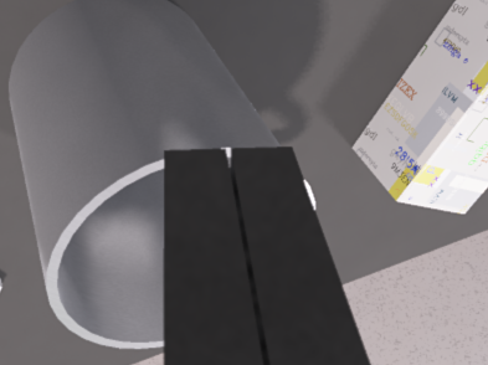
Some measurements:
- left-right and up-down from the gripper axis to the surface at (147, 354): 27mm left, 230mm down
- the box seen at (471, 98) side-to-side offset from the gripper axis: 120mm right
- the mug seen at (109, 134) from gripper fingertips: 58mm
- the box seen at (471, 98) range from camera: 278mm
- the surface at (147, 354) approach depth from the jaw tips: 174mm
